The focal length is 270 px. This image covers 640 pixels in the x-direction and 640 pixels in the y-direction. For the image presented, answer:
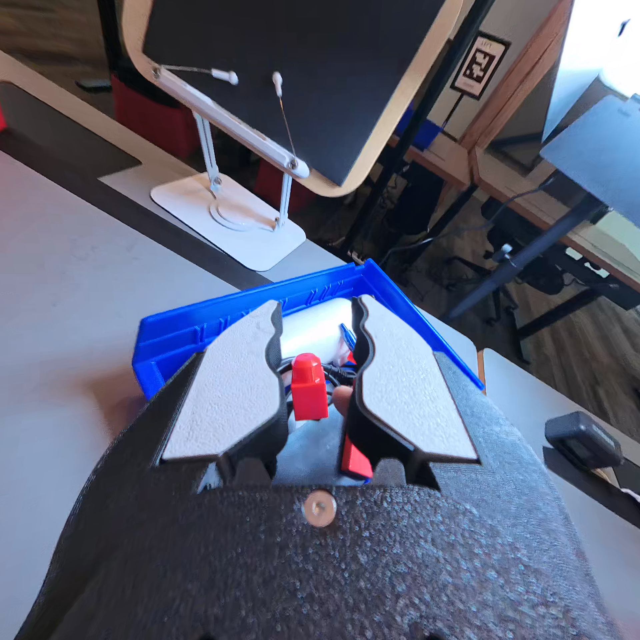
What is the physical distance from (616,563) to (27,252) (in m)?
0.829

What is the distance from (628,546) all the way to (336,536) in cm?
62.3

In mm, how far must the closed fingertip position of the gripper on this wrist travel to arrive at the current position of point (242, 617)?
118

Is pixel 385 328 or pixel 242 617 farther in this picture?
pixel 385 328

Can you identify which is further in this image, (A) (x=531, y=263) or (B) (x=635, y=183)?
(A) (x=531, y=263)

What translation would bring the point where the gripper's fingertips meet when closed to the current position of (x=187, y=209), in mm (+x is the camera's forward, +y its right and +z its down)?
(287, -212, -169)

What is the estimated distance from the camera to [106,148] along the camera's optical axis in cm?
44.6

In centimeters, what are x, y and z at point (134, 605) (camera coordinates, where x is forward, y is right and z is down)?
(3.9, -2.7, 4.2)

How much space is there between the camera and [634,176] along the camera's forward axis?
0.972ft

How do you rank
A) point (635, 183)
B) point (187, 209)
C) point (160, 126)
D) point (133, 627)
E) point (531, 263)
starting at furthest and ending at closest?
point (531, 263) > point (160, 126) > point (187, 209) > point (635, 183) > point (133, 627)

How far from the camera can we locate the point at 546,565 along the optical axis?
4.6 centimetres

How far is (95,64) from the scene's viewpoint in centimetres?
198.9

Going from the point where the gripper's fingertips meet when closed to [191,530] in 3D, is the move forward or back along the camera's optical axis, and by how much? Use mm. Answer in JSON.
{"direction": "back", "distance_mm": 97}

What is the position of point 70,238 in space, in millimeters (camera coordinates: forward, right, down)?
(329, -305, -100)

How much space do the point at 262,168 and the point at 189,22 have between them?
4.889 ft

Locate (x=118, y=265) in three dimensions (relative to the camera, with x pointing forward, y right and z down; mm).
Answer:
(333, -250, -68)

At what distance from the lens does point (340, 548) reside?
4.5 centimetres

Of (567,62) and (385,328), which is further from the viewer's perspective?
(567,62)

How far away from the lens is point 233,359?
90 millimetres

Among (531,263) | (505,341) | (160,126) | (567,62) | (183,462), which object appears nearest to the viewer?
(183,462)

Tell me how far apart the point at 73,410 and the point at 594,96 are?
2.078 feet

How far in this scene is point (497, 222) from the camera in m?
1.390

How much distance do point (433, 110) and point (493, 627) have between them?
4.458m

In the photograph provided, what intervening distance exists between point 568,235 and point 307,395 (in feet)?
5.309

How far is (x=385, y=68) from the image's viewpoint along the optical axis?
0.906 feet

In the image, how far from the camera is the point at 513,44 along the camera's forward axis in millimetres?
3678

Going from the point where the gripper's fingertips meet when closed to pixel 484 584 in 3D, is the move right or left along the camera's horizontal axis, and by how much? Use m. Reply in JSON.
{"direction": "right", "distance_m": 0.026}
